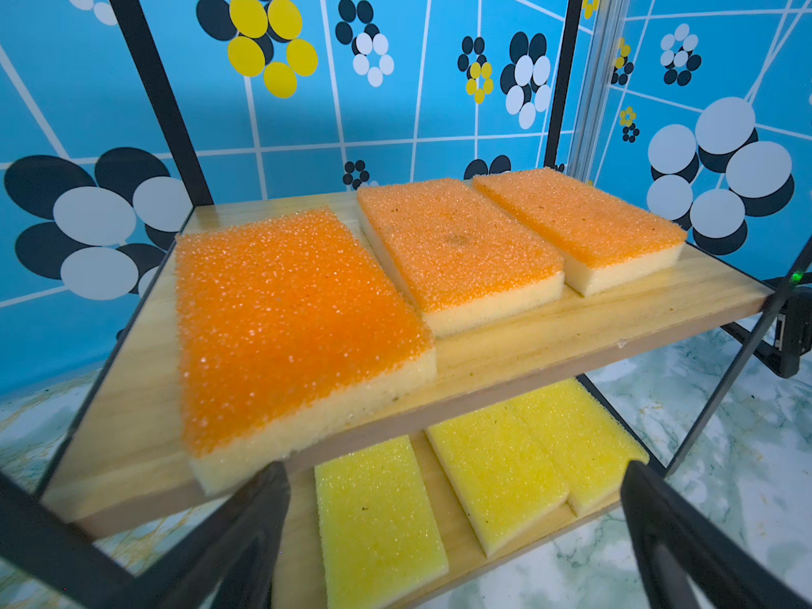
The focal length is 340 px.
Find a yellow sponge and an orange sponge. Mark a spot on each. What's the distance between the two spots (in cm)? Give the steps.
Yellow sponge: pixel (379, 531), depth ≈ 20.8 cm
Orange sponge: pixel (308, 343), depth ≈ 10.6 cm
Gap across the image ≈ 12.5 cm
Depth gap = 20.8 - 10.6 = 10.2 cm
Total distance = sqrt(gap across the image^2 + depth gap^2) = sqrt(12.5^2 + 10.2^2) = 16.1 cm
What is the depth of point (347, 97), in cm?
42.7
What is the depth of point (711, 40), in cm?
52.6
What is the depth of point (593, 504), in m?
0.237
